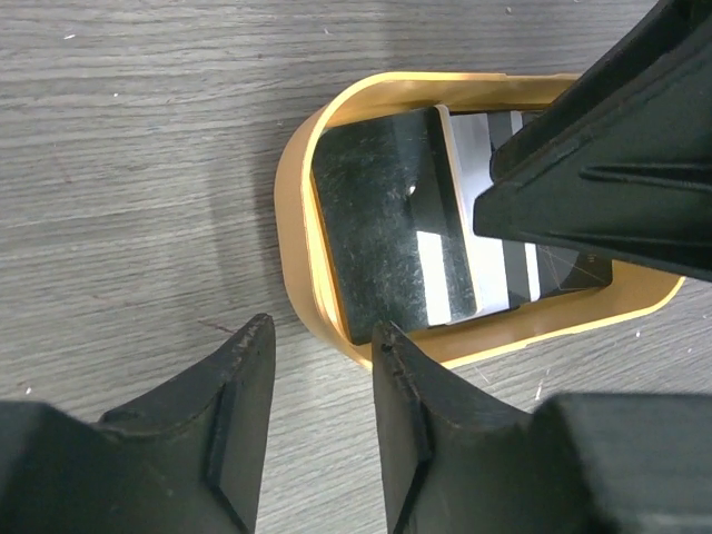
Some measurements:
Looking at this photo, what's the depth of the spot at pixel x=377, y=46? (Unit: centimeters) around 20.0 cm
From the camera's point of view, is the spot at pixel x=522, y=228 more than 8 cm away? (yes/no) yes
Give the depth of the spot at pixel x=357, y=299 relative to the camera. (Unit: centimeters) around 18.6 cm
